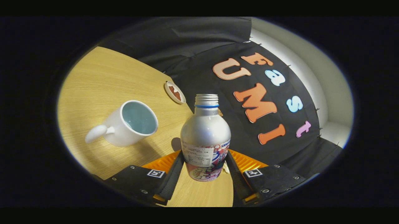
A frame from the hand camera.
How wide is the silver bottle at (205, 136) where the fingers would close on it, in centimetres? Just the number.
=> 6
How much distance separates the camera from the silver bottle at (205, 136), in centimetres? Just the number.
=> 11
